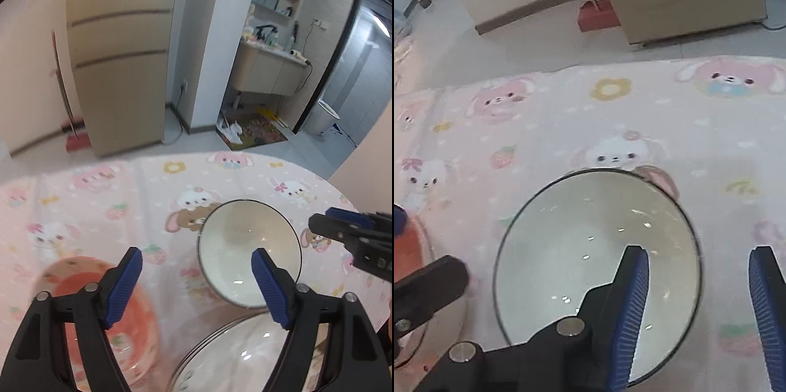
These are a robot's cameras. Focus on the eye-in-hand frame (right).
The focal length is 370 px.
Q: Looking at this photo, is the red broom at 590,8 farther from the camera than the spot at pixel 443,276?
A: Yep.
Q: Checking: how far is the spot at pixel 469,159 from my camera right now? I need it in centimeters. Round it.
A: 33 centimeters.
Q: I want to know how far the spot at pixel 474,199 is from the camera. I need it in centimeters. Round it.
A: 31 centimeters.
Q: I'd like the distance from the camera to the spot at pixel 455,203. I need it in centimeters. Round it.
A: 32 centimeters.
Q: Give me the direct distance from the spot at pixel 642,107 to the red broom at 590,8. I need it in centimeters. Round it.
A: 128 centimeters.
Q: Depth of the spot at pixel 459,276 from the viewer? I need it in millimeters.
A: 139 millimeters.
